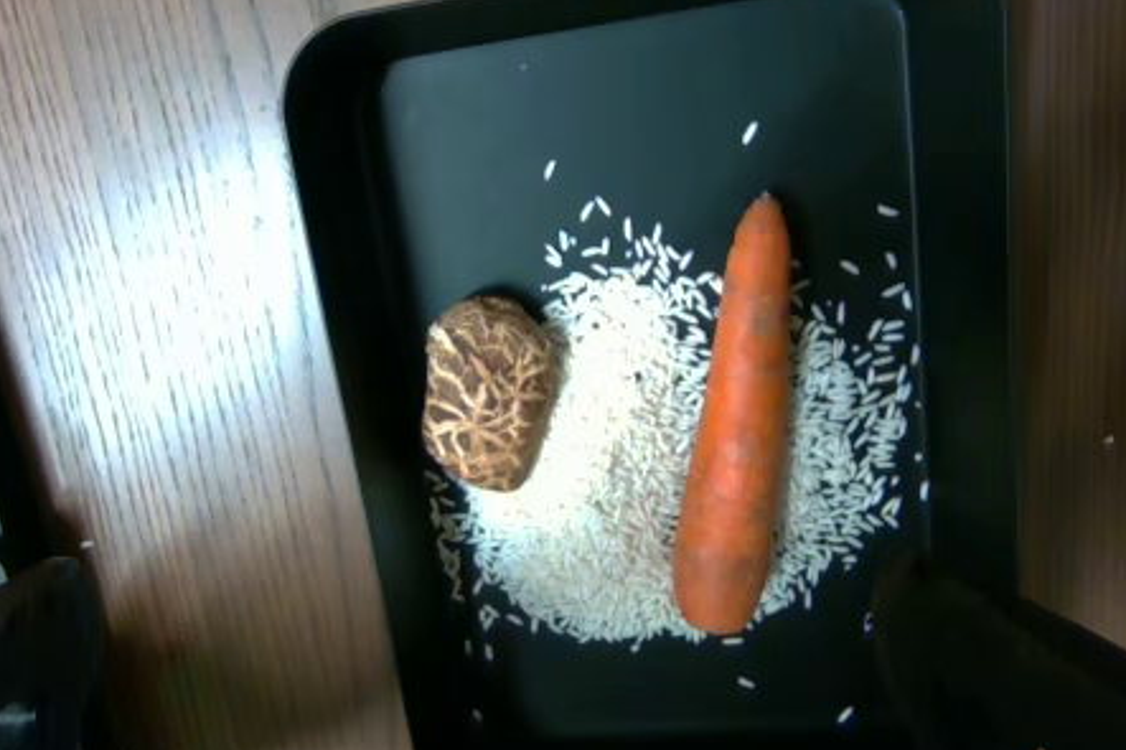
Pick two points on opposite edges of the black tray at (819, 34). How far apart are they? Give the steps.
Actual size ≈ 18.8 cm
Edge pixels: (351, 433), (1007, 316)
Size in the image = sqrt((1007 - 351)^2 + (433 - 316)^2) = 666 px
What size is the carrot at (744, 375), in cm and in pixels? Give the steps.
Actual size ≈ 13.5 cm
Edge pixels: (713, 630), (767, 196)
Size in the image = sqrt((767 - 713)^2 + (630 - 196)^2) = 437 px
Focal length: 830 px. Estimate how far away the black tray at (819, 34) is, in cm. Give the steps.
Distance from the camera = focal length * actual size / size in the image = 830 * 18.8 / 666 = 23.4 cm
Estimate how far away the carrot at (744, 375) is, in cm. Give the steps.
Distance from the camera = focal length * actual size / size in the image = 830 * 13.5 / 437 = 25.6 cm
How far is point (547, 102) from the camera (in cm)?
25.2
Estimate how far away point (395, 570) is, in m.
0.272
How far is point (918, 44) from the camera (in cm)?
23.2
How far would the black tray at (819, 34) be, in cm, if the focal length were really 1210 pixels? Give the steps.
Distance from the camera = focal length * actual size / size in the image = 1210 * 18.8 / 666 = 34.2 cm
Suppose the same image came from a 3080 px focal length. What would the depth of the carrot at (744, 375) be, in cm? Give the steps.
Distance from the camera = focal length * actual size / size in the image = 3080 * 13.5 / 437 = 95.1 cm
